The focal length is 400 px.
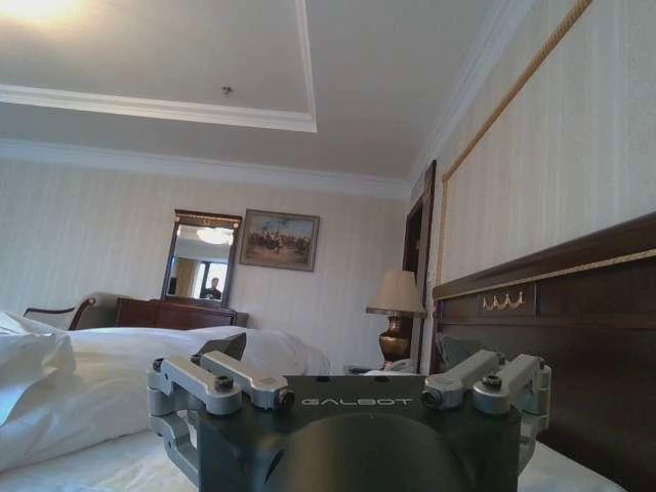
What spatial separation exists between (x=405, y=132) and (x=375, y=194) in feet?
3.676

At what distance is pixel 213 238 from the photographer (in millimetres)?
4292

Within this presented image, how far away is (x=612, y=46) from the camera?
1043 mm

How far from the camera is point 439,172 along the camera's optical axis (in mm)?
3022

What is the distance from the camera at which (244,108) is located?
3461mm

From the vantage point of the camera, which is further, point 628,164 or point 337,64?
point 337,64

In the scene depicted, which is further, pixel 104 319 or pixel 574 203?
pixel 104 319

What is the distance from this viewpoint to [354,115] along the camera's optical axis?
3139mm

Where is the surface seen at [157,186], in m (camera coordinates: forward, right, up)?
(4.443, -1.837, 0.702)

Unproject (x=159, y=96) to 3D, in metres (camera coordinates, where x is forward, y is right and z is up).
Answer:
(3.430, -1.405, 1.311)

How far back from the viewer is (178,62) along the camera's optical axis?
9.492 feet

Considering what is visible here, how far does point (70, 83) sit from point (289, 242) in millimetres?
2414

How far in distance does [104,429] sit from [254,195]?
366.5 cm

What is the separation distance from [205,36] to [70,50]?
3.714 ft

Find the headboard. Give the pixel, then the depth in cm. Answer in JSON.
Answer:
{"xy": [575, 329], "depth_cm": 99.4}

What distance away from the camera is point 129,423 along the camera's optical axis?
943 mm

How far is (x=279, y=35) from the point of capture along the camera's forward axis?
2.502 metres

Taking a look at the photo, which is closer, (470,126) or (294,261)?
(470,126)
